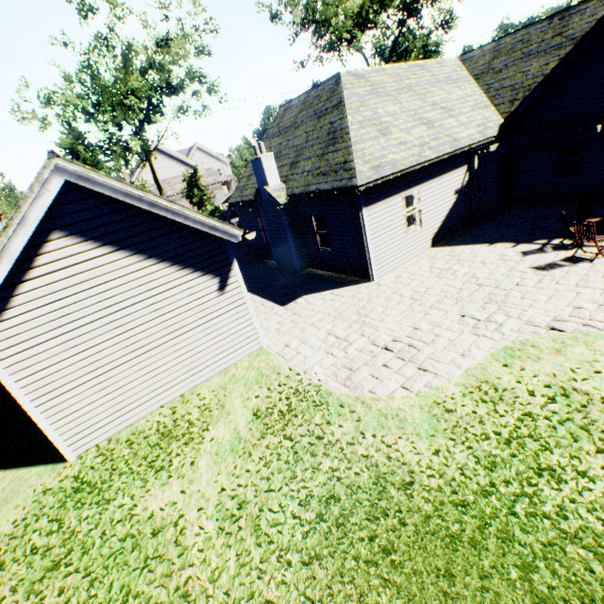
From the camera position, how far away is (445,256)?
38.1 feet

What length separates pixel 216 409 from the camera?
7039mm

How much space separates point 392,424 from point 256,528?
276 cm

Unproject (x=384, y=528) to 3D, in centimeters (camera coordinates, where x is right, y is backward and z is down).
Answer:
(108, -397, 297)

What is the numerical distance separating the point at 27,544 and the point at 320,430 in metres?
5.35

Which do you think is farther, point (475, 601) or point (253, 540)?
point (253, 540)

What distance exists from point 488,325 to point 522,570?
199 inches

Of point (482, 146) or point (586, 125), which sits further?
point (482, 146)

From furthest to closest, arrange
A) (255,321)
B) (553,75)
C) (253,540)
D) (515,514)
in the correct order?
(553,75) > (255,321) > (253,540) > (515,514)

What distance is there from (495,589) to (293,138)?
647 inches

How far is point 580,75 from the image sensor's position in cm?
1170

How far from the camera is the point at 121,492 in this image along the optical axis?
5.64 metres

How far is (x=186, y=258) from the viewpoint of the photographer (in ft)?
23.8

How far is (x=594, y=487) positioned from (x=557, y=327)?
12.3ft

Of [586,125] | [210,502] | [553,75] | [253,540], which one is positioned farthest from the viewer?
[553,75]

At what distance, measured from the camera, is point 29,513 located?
18.8 feet

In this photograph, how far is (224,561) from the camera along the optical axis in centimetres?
413

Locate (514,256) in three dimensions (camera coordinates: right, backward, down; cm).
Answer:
(715, -1014, -154)

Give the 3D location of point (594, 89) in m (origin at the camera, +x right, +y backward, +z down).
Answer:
(11.20, -11.58, -8.16)

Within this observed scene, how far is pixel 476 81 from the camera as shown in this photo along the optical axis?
16781 millimetres

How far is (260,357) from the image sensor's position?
8555 mm

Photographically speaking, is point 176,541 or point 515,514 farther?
point 176,541

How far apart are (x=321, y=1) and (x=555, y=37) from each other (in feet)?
69.9
